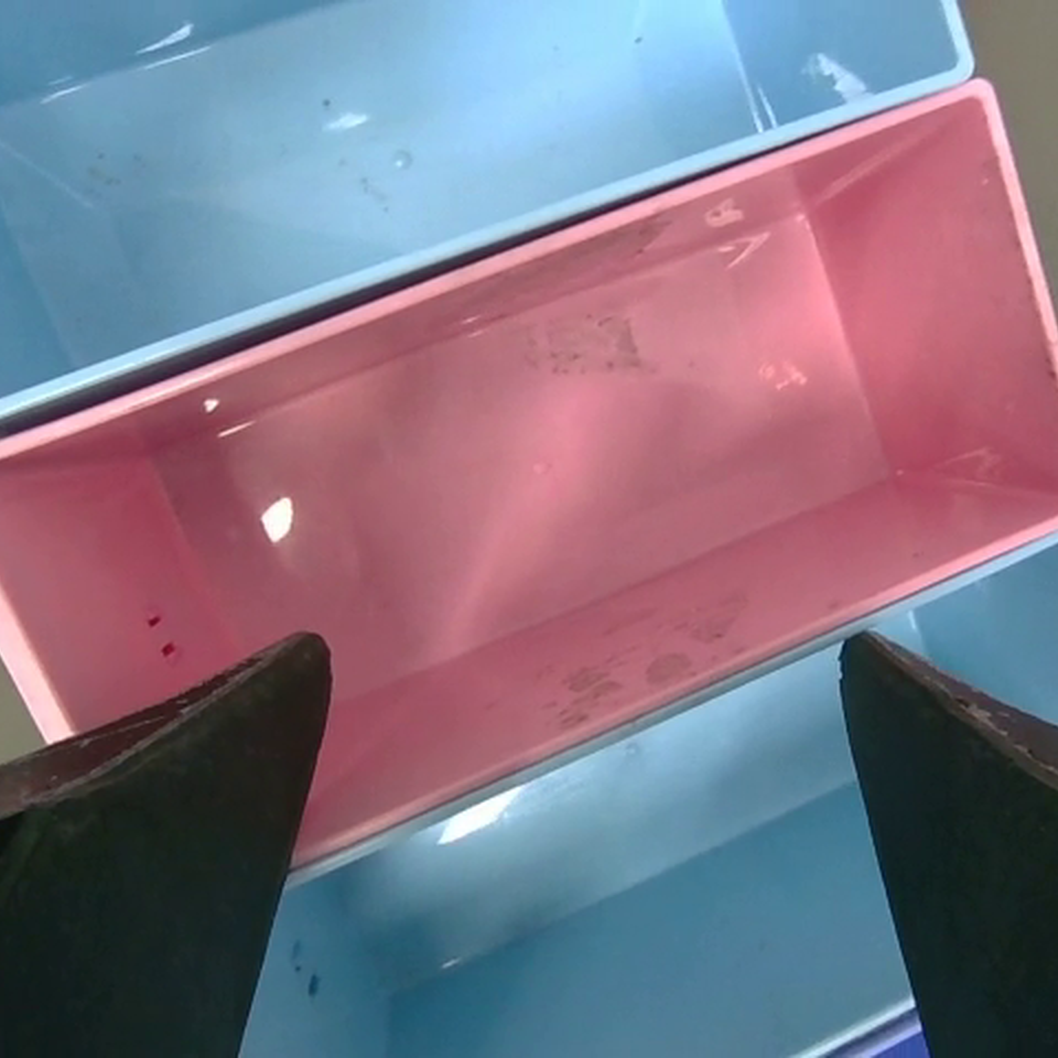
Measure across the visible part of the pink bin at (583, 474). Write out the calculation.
Real size ≈ 17.0 cm
Edge pixels: (27, 698), (1053, 319)
Apparent size = √((1053 − 27)² + (698 − 319)²) = 1094 px
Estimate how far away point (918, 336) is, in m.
0.180
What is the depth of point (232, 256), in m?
0.179
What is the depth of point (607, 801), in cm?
21.1
